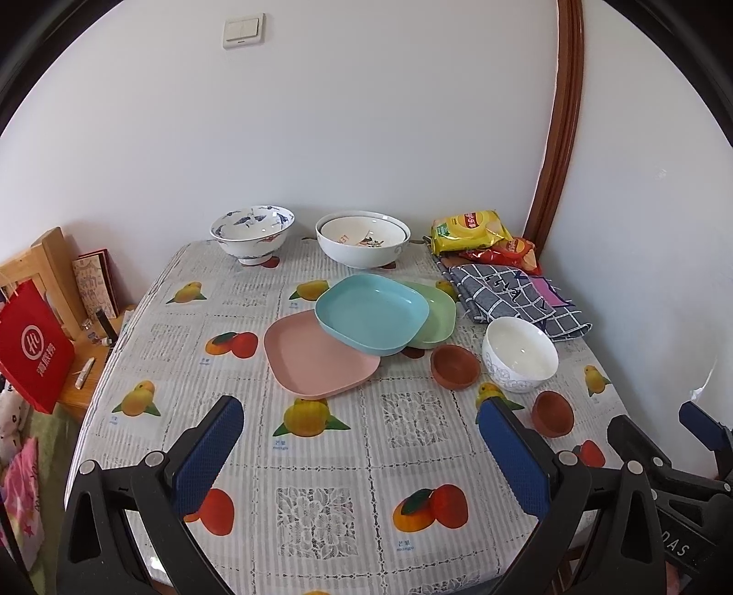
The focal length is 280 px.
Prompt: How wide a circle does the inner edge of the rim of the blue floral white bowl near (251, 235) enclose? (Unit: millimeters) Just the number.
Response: 166

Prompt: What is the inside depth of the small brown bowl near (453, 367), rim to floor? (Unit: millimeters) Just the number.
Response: 18

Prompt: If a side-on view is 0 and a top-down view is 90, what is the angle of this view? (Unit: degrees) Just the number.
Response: 38

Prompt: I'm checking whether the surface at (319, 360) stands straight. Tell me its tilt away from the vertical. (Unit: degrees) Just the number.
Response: 84

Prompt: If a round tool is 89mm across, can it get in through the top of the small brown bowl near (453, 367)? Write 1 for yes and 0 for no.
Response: 0

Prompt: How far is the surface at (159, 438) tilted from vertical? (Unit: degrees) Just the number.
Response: 90

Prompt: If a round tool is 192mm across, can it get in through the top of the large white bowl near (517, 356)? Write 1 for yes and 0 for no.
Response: 0

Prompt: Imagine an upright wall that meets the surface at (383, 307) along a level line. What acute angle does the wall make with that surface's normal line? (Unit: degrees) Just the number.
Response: 9

